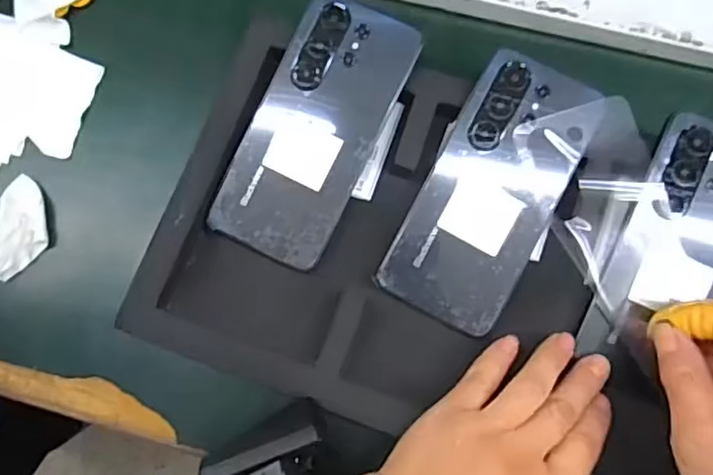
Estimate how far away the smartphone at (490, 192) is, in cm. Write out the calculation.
Edge pixels: (556, 70), (428, 316)
True span across the view ≈ 17.0 cm
Apparent span = √((556 − 428)² + (316 − 70)²) = 277 px
Focal length ≈ 600 px
Depth = focal length × true span / apparent span = 600 × 17.0 / 277 = 36.8 cm
